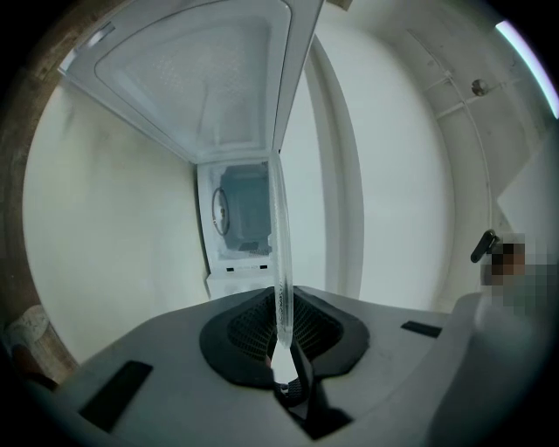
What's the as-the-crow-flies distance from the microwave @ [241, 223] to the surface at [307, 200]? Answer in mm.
400mm

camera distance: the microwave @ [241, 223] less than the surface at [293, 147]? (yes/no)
Yes

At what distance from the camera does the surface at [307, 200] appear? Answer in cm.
76.2cm

